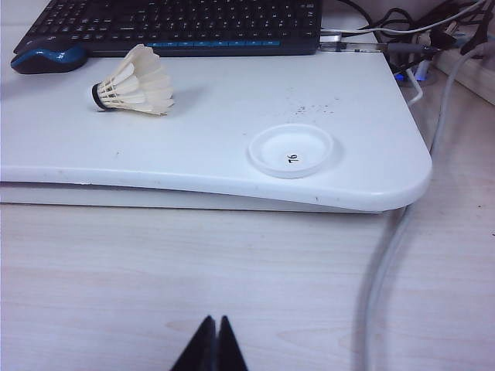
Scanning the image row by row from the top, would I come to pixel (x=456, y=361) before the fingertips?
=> No
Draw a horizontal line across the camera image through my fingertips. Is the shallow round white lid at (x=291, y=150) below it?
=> No
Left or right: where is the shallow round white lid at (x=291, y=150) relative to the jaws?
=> Right
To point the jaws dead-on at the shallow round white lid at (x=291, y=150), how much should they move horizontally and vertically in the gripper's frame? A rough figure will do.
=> Right by 0.04 m, then down by 0.05 m
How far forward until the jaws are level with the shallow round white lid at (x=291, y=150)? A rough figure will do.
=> Approximately 0.20 m
